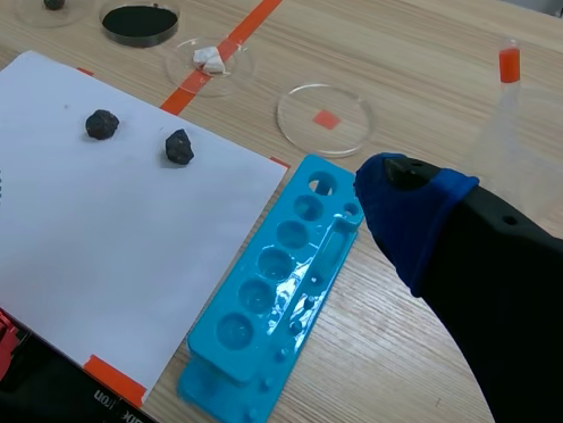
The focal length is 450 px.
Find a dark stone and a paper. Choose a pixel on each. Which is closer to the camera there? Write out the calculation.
Dark stone: at (179, 152), depth ≈ 37.3 cm
Paper: at (114, 241), depth ≈ 33.6 cm
Comparison: 33.6 < 37.3
Closer to the camera: paper
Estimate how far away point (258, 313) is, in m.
0.236
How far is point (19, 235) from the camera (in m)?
0.336
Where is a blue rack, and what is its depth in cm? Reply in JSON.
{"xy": [248, 340], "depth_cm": 22.6}
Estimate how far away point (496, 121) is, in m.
0.313
